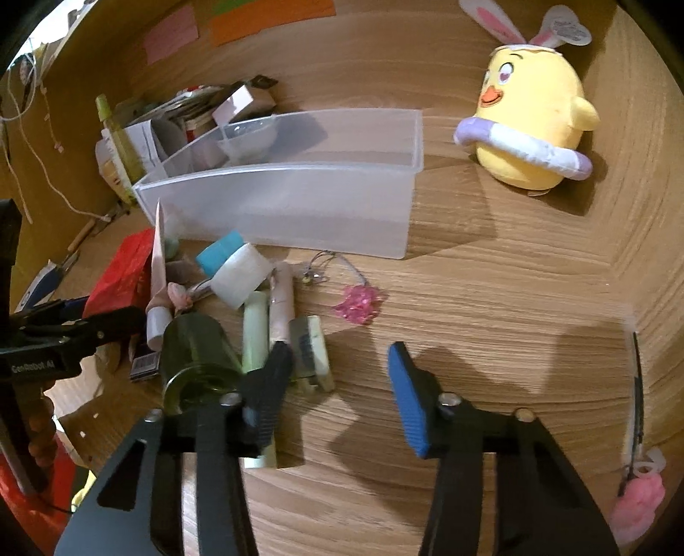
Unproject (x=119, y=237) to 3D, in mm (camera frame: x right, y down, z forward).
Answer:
(-325, -70, 290)

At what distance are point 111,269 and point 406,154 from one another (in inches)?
12.68

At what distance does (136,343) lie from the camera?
5.94 inches

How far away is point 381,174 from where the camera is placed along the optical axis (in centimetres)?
13.5

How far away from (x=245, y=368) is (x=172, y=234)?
192mm

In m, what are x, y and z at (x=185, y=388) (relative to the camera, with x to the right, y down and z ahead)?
(-0.064, 0.044, 0.092)

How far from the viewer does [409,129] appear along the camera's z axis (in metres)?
0.240

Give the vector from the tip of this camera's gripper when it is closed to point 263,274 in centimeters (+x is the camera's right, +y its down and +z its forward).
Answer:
(-4.5, -4.3, 2.6)

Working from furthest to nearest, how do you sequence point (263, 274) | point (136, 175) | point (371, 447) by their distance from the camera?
point (136, 175) → point (263, 274) → point (371, 447)

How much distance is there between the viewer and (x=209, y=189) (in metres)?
0.177

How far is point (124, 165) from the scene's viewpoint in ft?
0.932

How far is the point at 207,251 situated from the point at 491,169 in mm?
285

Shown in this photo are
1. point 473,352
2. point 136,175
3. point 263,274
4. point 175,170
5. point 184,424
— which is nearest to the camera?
point 184,424

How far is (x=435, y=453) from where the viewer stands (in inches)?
2.36

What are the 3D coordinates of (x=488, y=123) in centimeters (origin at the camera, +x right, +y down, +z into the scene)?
(13.8, -14.7, 17.9)

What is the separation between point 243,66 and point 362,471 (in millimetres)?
512

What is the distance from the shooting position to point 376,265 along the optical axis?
0.612ft

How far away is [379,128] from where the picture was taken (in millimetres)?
249

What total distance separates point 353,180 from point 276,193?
0.055m

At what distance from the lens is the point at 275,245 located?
8.32 inches

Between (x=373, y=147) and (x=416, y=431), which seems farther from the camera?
(x=373, y=147)

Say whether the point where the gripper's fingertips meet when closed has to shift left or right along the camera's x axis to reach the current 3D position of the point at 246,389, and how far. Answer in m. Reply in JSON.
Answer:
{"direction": "left", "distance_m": 0.032}

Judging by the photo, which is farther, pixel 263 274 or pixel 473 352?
pixel 263 274

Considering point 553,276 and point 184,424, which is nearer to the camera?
point 184,424

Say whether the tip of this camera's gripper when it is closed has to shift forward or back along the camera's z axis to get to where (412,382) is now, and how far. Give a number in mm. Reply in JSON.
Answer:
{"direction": "back", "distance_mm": 43}

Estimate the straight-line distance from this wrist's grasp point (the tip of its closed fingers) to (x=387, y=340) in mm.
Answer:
33

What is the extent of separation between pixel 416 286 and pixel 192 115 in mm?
383
